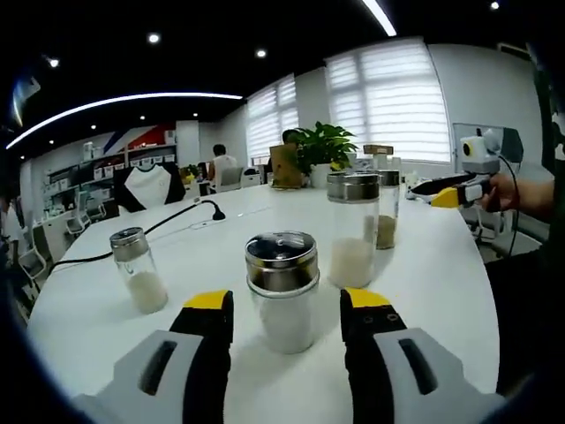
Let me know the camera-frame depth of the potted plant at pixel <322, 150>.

90.1 centimeters

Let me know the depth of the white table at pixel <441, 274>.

16.5 centimeters

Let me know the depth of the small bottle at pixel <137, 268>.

12.9 centimeters

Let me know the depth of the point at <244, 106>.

400.6 centimeters

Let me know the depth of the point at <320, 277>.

21.0 centimeters

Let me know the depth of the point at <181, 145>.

416.4 centimeters

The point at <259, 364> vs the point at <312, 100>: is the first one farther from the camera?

no

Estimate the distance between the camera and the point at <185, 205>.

80.0 centimeters

